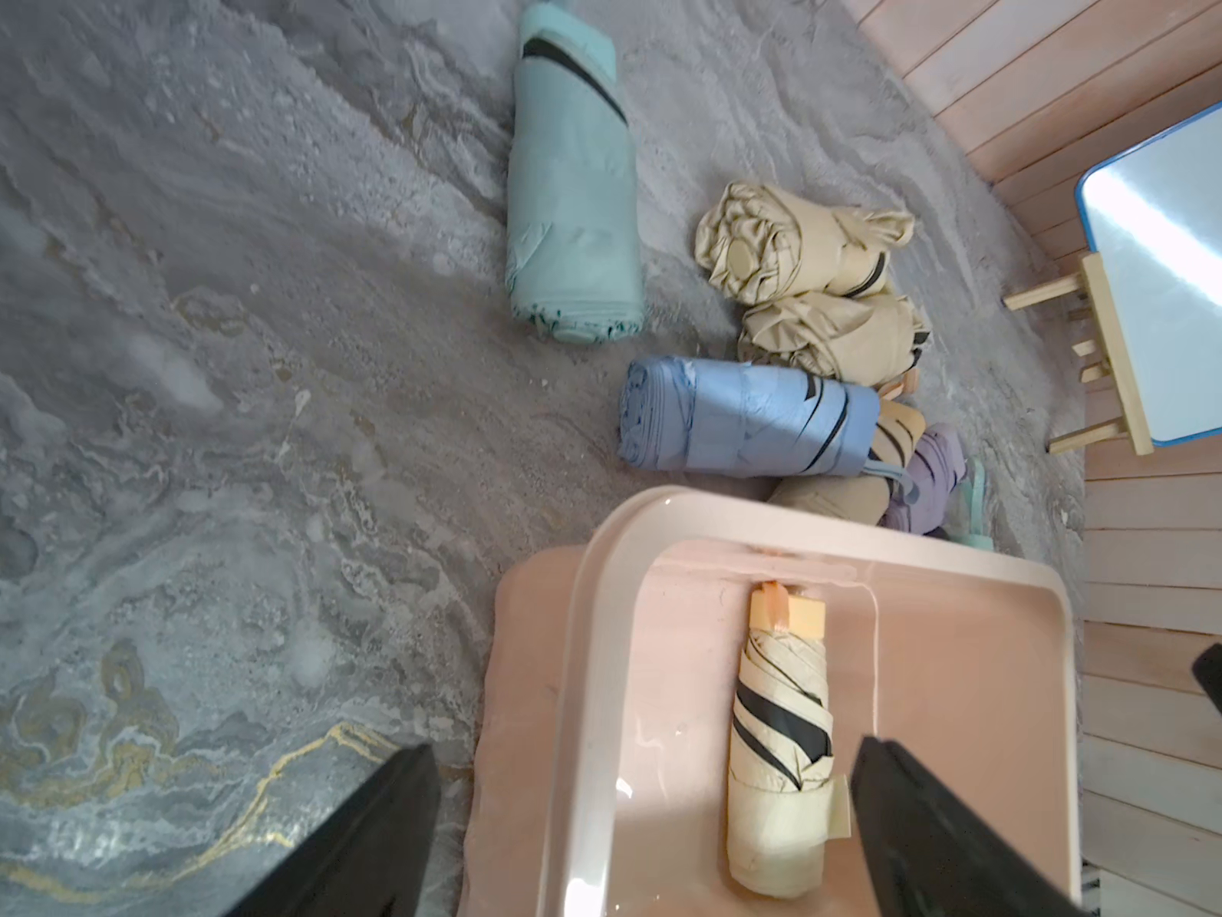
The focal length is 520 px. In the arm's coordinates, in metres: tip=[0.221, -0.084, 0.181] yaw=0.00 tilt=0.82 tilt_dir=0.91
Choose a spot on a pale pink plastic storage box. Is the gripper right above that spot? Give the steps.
Pale pink plastic storage box: at (595, 836)
Spot straight below the gripper: (583, 724)
Offset right in the picture ≈ 0.003 m
Offset up in the picture ≈ -0.023 m
Picture right, in the arm's axes = (cos(yaw), sin(yaw)) = (cos(0.00), sin(0.00)) = (1.000, 0.000)
Picture up, in the arm's axes = (-sin(yaw), cos(yaw)) = (0.000, 1.000)
Move = offset right × picture right + offset up × picture up = 0.003 × (1.000, 0.000) + (-0.023) × (0.000, 1.000) = (0.003, -0.023) m
Goal = tip + move = (0.221, -0.084) + (0.003, -0.023) = (0.224, -0.107) m
Distance to move = √(0.003² + (-0.023)²) = 0.023 m
Lined up (within 0.02 m)? 0.023 ≥ 0.02, so no
